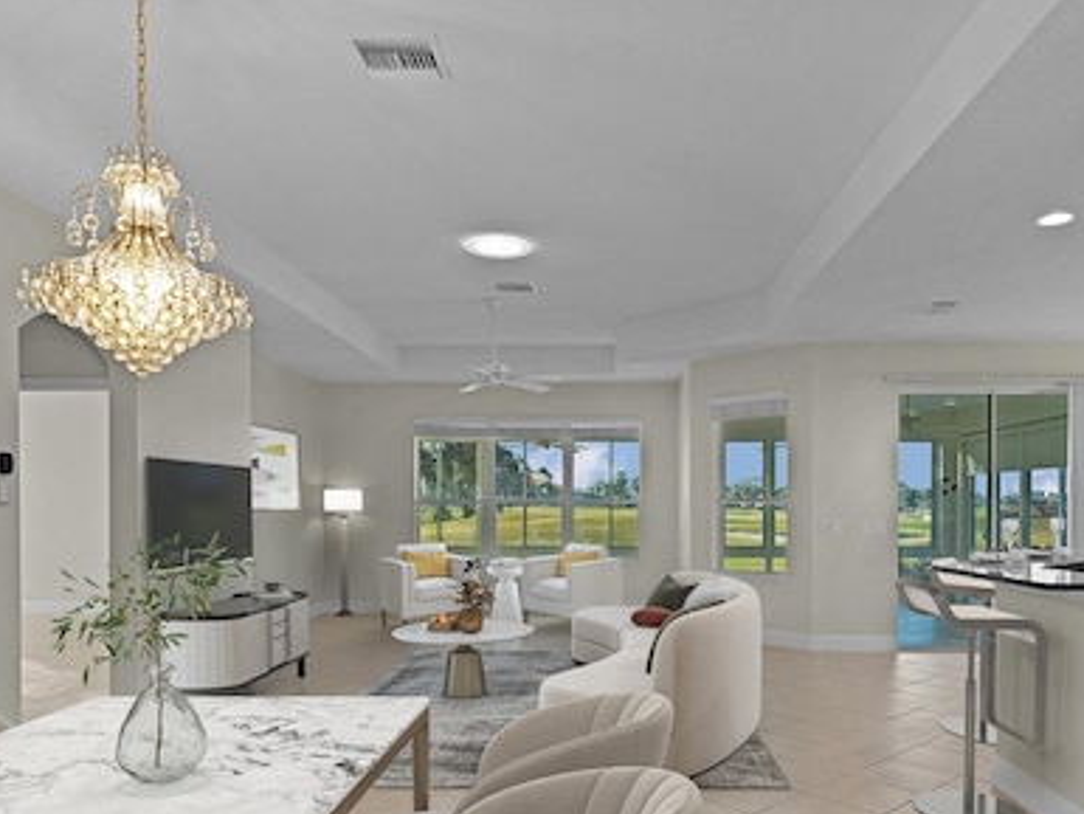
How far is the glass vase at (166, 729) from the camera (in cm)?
167.0
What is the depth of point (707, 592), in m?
4.762
